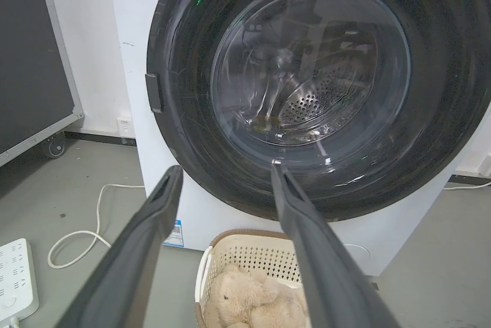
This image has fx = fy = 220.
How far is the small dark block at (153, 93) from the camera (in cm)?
33.3
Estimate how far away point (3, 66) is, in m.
0.705
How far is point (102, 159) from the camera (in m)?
1.046
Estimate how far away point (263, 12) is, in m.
0.321
